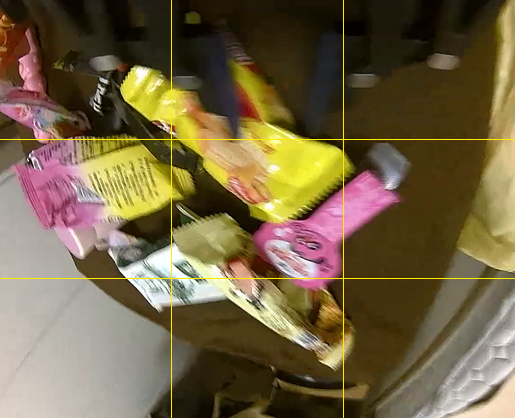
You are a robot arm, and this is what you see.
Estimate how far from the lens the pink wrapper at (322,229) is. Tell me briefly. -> About 13.6 cm from the camera.
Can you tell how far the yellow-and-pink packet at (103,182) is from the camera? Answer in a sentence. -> The depth is 14.8 cm.
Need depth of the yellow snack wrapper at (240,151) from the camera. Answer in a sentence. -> The camera is 12.7 cm from the yellow snack wrapper at (240,151).
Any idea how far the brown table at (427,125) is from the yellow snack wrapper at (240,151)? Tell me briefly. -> ~9.1 cm
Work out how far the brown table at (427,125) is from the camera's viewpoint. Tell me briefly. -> Estimated at 10.2 cm.
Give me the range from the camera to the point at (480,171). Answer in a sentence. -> I'd estimate 10.1 cm.
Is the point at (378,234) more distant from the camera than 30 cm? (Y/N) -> N
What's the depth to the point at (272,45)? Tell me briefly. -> Somewhere near 11.1 cm.
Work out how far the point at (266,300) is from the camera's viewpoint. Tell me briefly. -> About 14.3 cm.
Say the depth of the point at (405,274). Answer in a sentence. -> The depth is 15.1 cm.
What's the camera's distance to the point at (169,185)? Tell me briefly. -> Depth: 16.4 cm.
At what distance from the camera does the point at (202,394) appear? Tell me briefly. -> Around 85.7 cm.
